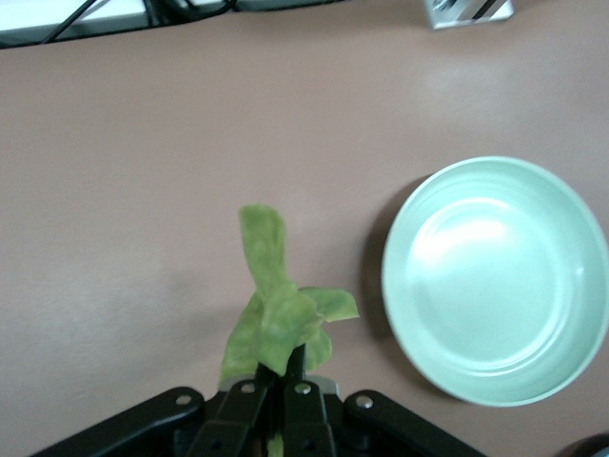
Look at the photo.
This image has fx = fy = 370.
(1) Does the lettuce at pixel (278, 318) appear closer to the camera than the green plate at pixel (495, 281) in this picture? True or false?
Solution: True.
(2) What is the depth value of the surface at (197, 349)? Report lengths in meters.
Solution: Looks like 0.283 m.
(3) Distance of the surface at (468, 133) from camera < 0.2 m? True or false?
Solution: False.
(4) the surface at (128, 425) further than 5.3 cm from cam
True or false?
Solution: True.
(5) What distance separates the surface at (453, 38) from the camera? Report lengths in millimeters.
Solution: Estimated at 338 mm.
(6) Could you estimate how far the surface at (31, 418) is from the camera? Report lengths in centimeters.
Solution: The depth is 26.3 cm.
